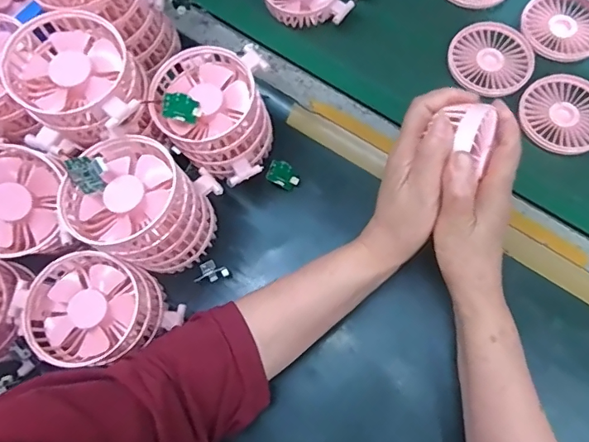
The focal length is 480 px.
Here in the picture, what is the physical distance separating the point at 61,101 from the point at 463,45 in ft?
1.314

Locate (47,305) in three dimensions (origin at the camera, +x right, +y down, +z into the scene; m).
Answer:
(-0.206, 0.071, 0.417)

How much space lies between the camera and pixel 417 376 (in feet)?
1.319

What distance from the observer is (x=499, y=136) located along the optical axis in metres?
0.364

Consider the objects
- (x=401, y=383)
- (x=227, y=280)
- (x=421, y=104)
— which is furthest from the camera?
(x=227, y=280)

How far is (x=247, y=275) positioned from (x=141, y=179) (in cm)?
14.8

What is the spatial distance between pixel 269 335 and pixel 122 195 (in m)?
0.157

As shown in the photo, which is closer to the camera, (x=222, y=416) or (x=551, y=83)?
(x=222, y=416)

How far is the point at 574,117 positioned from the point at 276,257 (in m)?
0.336

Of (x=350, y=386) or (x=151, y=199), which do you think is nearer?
(x=151, y=199)

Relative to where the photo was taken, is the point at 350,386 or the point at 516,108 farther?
the point at 516,108

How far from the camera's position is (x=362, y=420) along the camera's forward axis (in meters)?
0.410

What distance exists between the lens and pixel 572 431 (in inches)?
15.43

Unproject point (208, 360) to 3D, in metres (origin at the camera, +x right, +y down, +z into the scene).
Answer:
(-0.063, 0.104, 0.363)

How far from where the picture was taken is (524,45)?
19.78 inches

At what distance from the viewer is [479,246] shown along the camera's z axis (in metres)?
0.339

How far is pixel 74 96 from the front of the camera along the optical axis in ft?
1.271

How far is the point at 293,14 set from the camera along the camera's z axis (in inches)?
21.03

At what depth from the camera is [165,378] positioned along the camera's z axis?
0.353 meters

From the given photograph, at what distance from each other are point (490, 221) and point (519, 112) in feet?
0.637

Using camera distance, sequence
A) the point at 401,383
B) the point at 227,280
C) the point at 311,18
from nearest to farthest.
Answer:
1. the point at 401,383
2. the point at 227,280
3. the point at 311,18

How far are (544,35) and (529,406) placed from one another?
39.3cm

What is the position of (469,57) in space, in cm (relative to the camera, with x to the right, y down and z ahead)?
(19.2, -17.8, 50.5)
